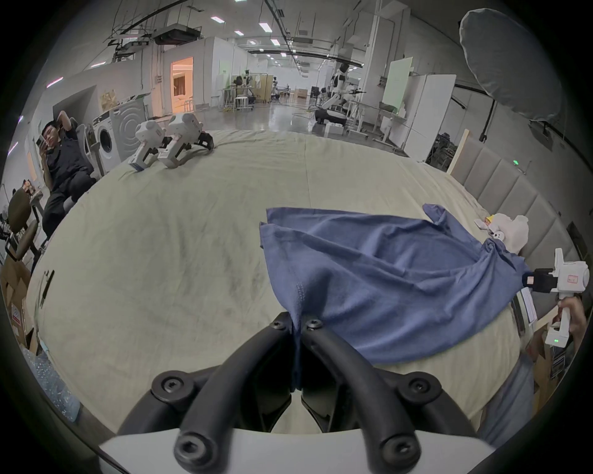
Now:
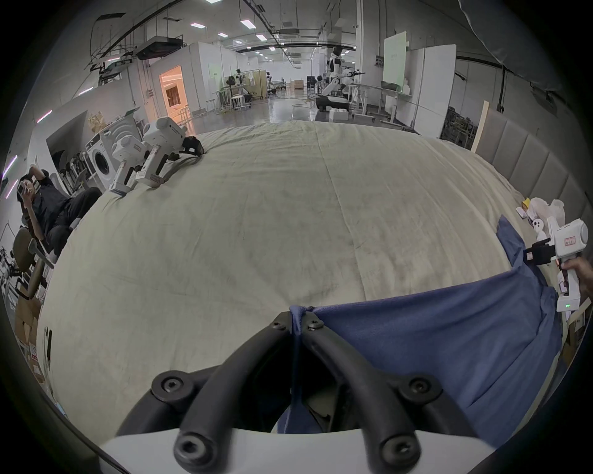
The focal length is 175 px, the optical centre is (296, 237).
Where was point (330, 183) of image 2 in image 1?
[306, 181]
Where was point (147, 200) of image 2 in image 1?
[167, 175]
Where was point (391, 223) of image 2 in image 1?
[342, 209]
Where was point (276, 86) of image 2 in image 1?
[280, 92]
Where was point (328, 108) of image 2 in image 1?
[325, 121]
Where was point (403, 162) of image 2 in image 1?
[368, 174]
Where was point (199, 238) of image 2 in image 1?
[214, 202]
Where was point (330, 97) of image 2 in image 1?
[329, 111]
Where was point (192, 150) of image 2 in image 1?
[205, 143]
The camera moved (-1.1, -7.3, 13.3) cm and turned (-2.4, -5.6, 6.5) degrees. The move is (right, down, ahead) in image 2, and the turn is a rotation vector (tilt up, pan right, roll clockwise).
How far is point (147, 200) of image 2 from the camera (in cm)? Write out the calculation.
Match in image 1: (167, 175)
Lens distortion: too large to triangulate
Estimated depth ≈ 32.0 cm
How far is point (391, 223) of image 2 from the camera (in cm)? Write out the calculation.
Match in image 1: (342, 209)
Lens distortion: too large to triangulate
Estimated depth ≈ 24.0 cm
